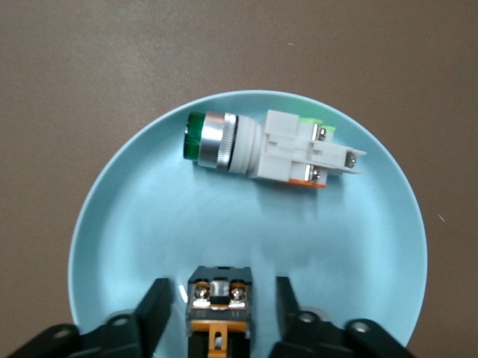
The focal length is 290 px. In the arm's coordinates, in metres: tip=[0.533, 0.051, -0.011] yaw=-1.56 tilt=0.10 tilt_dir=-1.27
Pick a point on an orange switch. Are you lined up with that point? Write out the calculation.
Orange switch: pixel (218, 309)
Where the gripper would land: (223, 291)
Error right in the image ≈ -0.003 m
Error up in the image ≈ 0.008 m (as if seen from straight overhead; perspective puts the point's pixel below the landing spot)
Image right, in the arm's axes = (cos(yaw), sin(yaw)) = (cos(-1.56), sin(-1.56)) = (0.011, -1.000)
Image up, in the arm's axes = (-sin(yaw), cos(yaw)) = (1.000, 0.011)
Move = error right * image right + error up * image up = -0.003 * (0.011, -1.000) + 0.008 * (1.000, 0.011) = (0.008, 0.003) m
Target = tip + move = (0.533, 0.051) + (0.008, 0.003) = (0.541, 0.054) m
Length of the move = sqrt(0.008^2 + 0.003^2) = 0.009 m
Lined up (within 0.02 m)? 0.009 < 0.02, so yes
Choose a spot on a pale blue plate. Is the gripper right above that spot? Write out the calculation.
Pale blue plate: pixel (134, 193)
Where the gripper would land: (223, 291)
Error right in the image ≈ -0.045 m
Error up in the image ≈ 0.057 m
Image right, in the arm's axes = (cos(yaw), sin(yaw)) = (cos(-1.56), sin(-1.56)) = (0.011, -1.000)
Image up, in the arm's axes = (-sin(yaw), cos(yaw)) = (1.000, 0.011)
Move = error right * image right + error up * image up = -0.045 * (0.011, -1.000) + 0.057 * (1.000, 0.011) = (0.057, 0.046) m
Target = tip + move = (0.533, 0.051) + (0.057, 0.046) = (0.590, 0.097) m
Length of the move = sqrt(0.057^2 + 0.046^2) = 0.073 m
Lined up (within 0.02 m)? 0.073 >= 0.02, so no
